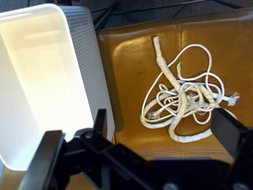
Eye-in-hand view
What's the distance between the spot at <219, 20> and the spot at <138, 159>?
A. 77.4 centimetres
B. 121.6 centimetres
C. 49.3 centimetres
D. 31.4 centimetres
C. 49.3 centimetres
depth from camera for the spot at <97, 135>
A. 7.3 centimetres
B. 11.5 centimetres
B. 11.5 centimetres
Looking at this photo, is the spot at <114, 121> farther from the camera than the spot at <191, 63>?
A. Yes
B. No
A. Yes
